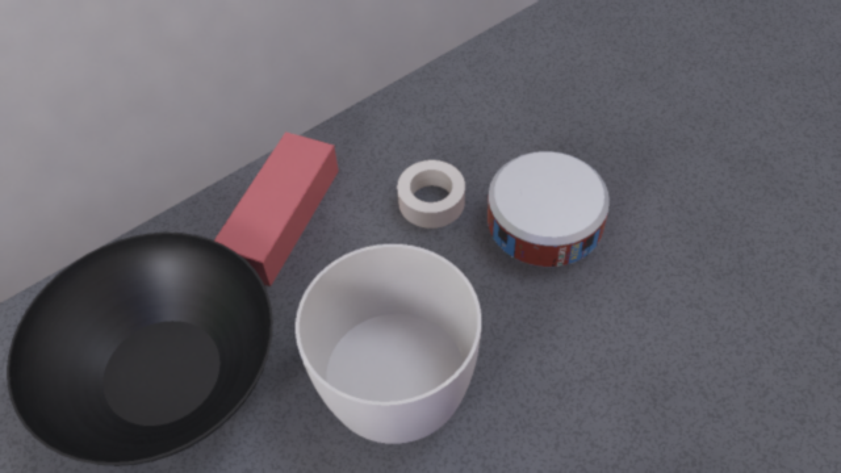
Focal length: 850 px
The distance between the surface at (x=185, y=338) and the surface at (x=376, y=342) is 131 mm.
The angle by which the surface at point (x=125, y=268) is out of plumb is 40°.
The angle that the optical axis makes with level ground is 54°.
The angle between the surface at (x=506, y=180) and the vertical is 89°.
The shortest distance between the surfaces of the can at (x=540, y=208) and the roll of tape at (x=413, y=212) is 19 mm.
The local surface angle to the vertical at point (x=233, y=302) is 47°.
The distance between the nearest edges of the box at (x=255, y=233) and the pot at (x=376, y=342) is 64 mm.
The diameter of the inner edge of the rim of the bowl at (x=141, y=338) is 161 mm.
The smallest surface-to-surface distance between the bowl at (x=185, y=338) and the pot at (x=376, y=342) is 21 mm.
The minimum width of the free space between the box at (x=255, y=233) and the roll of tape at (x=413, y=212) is 55 mm.
